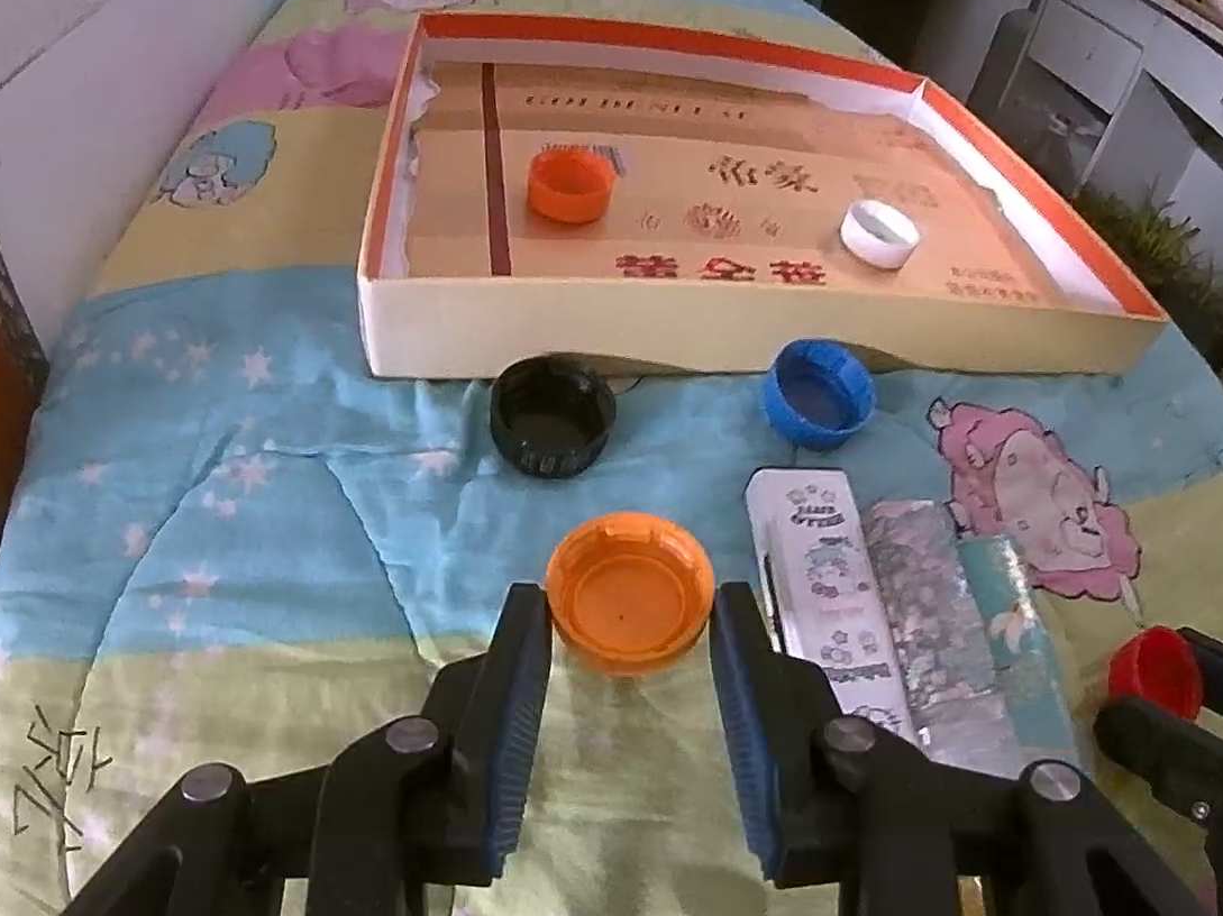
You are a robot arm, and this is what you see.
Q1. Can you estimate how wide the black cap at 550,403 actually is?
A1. About 3 centimeters.

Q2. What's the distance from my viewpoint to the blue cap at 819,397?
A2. About 19 centimeters.

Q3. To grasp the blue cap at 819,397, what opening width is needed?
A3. About 3 centimeters.

